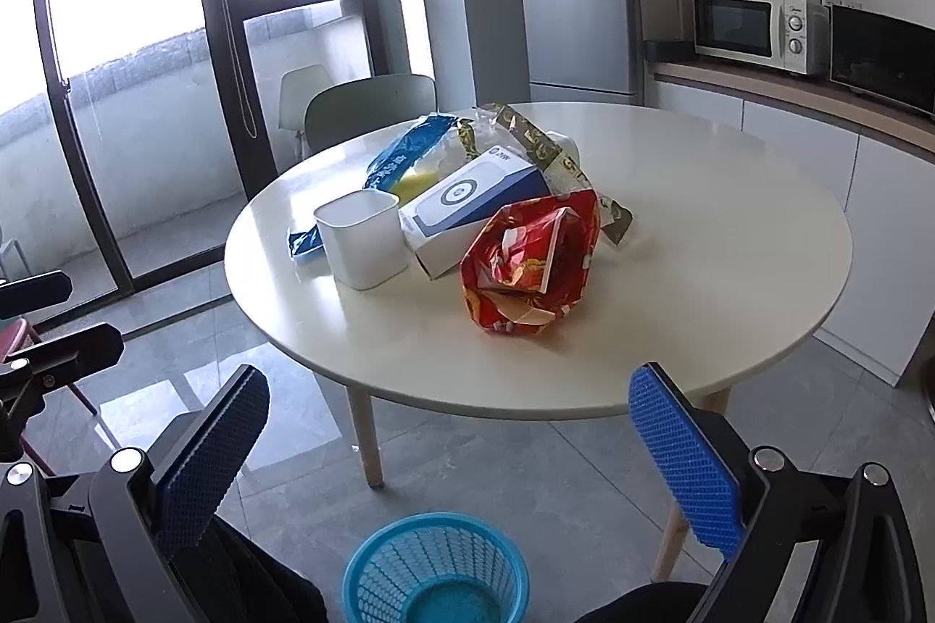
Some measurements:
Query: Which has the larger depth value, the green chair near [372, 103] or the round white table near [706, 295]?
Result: It would be the green chair.
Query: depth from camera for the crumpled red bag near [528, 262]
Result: Close to 24.7 cm.
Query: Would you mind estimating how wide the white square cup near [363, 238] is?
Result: Something like 6.2 cm.
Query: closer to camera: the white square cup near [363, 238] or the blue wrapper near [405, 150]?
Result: Going with the white square cup.
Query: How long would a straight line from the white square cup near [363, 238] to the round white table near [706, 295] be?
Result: About 25.2 cm.
